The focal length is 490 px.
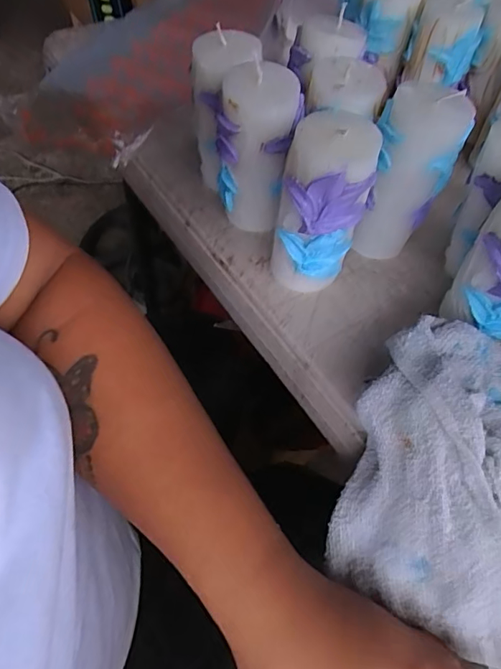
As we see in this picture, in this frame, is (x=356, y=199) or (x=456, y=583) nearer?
(x=456, y=583)

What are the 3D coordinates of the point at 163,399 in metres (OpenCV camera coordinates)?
(-0.045, 0.033, 0.253)

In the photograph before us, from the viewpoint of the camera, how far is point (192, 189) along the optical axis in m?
0.396

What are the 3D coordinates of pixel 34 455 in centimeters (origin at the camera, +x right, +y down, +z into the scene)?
(-8.2, 4.5, 18.9)

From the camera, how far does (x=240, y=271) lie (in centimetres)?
34.9

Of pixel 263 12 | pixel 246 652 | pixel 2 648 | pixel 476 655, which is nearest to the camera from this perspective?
pixel 2 648

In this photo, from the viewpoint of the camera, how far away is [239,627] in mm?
220

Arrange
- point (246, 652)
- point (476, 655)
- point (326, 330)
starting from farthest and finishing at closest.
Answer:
point (326, 330), point (476, 655), point (246, 652)

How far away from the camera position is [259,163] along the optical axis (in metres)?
0.307

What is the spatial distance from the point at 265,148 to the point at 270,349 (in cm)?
13.2

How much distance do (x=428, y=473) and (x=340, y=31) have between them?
0.947 ft

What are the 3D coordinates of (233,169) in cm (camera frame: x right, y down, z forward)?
(-1.1, -10.9, 32.0)

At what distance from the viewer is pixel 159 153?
43.2 cm

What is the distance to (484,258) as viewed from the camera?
0.845 ft

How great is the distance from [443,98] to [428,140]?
0.076 ft

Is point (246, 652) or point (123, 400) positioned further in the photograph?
point (123, 400)

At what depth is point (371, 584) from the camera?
26.4 centimetres

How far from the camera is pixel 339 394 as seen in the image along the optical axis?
0.972 feet

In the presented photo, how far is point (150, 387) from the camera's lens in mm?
253

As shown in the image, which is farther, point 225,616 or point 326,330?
point 326,330

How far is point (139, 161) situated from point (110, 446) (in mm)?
271

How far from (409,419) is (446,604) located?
0.090 metres

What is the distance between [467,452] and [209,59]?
277 mm
